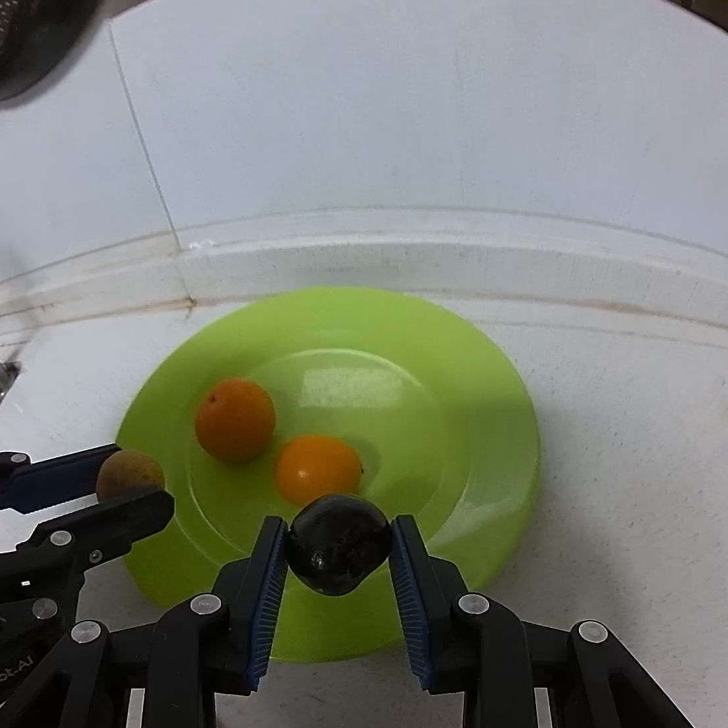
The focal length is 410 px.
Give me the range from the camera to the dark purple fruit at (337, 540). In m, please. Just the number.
0.106
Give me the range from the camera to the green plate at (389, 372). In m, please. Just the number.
0.229
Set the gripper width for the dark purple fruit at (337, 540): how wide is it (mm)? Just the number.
30
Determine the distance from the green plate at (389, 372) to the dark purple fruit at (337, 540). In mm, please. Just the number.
139
